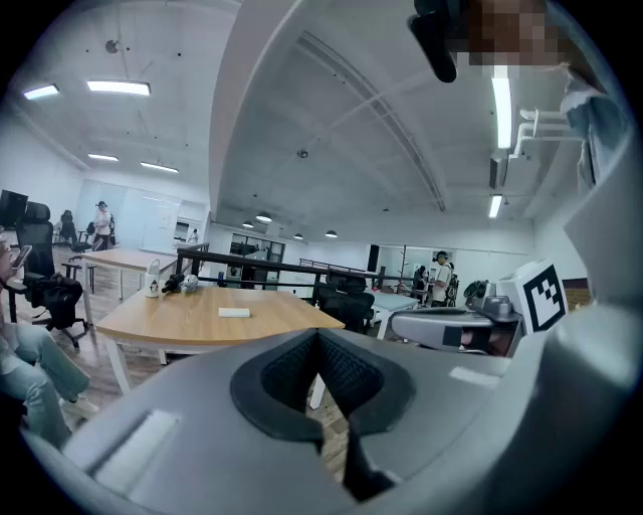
Depth estimate for point 354,235, please. -> 19.9 ft or so.
How much extra distance from the camera does point 325,132 have compared with the case at 234,314? -> 5.9 ft farther.
Please compute the straight-line distance between the case at 234,314 and point 358,238. -> I get 18.9 ft.
How far does the camera sit from point 202,327? -> 1.7 ft.
Point 358,238: more than 40 ft from the lens or not? Answer yes or no. -> no
